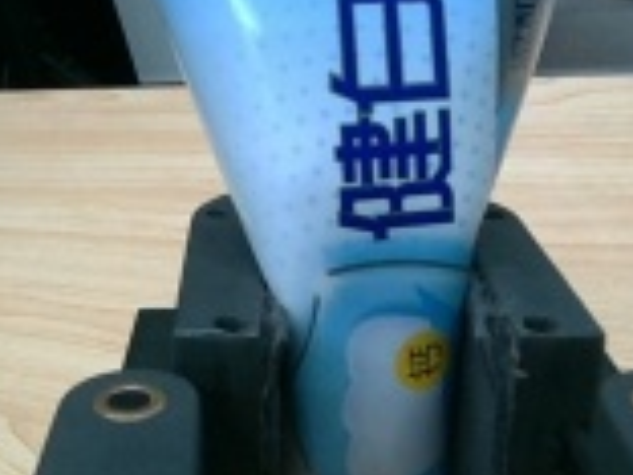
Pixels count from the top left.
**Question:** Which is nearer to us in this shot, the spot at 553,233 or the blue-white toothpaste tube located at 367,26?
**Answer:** It's the blue-white toothpaste tube located at 367,26.

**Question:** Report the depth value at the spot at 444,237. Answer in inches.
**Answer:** 3.3 inches, roughly.

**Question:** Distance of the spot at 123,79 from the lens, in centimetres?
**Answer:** Estimated at 177.0 centimetres.

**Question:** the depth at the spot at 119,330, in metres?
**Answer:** Estimated at 0.321 metres.

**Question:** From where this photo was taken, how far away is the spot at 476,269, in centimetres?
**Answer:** I'd say 8.9 centimetres.

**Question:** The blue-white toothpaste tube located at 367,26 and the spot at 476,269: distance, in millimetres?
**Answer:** approx 27 millimetres

